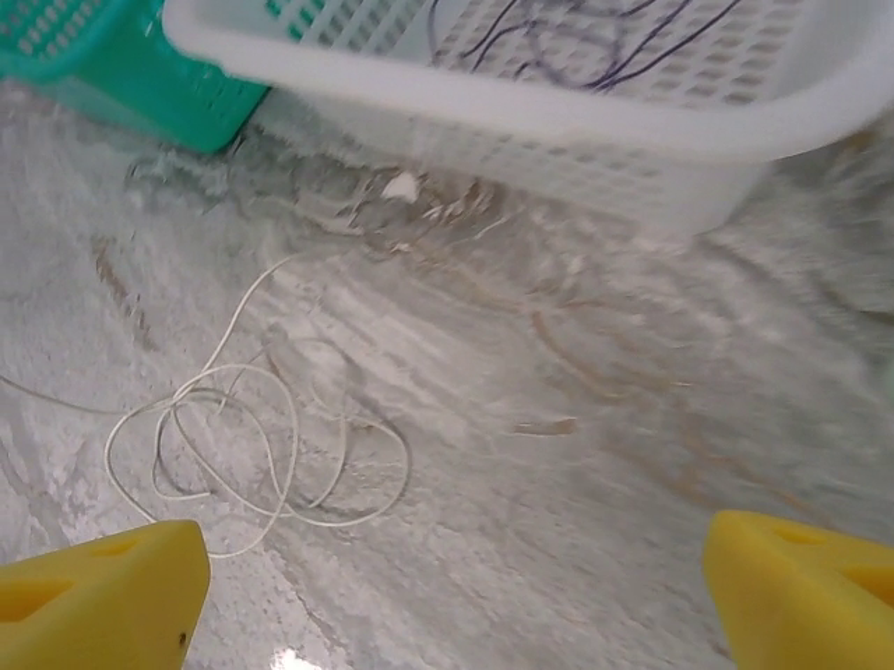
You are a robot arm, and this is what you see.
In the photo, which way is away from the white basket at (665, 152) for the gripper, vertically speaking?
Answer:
down
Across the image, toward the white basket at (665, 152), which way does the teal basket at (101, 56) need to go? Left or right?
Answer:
right
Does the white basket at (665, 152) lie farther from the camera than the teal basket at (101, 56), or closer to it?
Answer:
closer
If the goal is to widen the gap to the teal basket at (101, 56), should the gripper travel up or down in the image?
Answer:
down
